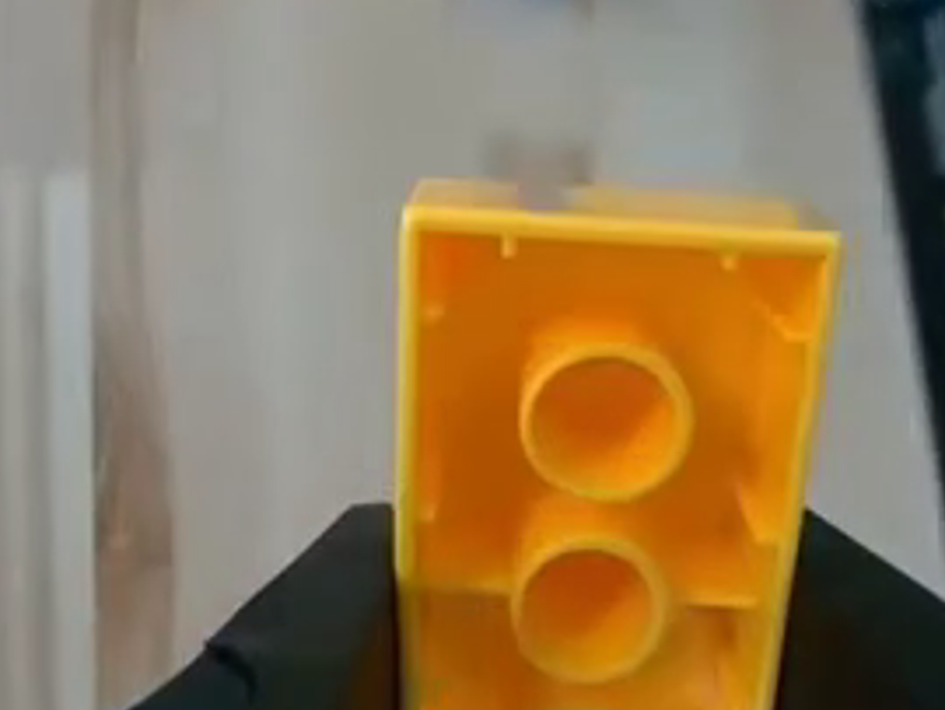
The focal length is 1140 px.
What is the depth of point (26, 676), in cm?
21.6
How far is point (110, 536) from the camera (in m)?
0.23
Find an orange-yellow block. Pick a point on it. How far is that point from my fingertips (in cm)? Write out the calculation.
Where the fingertips would meet: at (575, 565), depth ≈ 11.0 cm
Orange-yellow block: at (614, 309), depth ≈ 9.1 cm
Forward = object depth − fingertip depth = 9.1 − 11.0 = -1.9 cm
Right of the fingertips ≈ 0.1 cm
Down from the fingertips ≈ -2.4 cm
Distance = √(forward² + right² + down²) = √((-1.9)² + 0.1² + (-2.4)²) = 3.1 cm
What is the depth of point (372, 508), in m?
0.11
